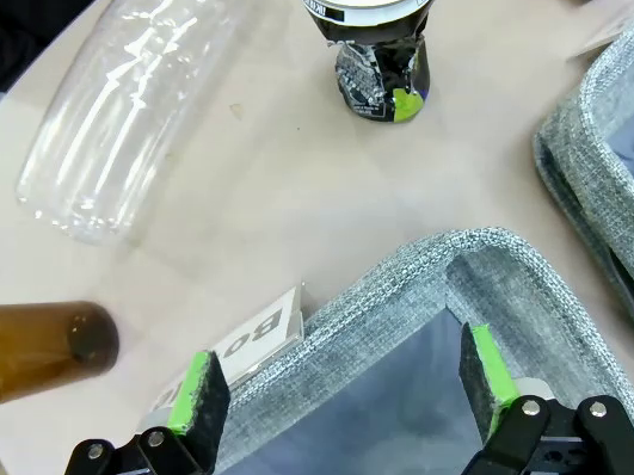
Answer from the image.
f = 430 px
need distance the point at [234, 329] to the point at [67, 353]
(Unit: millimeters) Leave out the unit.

104

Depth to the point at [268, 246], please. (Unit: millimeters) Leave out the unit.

257

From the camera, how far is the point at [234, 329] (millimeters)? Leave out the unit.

256

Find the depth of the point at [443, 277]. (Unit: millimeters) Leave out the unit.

230

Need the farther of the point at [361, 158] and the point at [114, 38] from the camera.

point at [114, 38]

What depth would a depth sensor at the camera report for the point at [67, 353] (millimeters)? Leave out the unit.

219

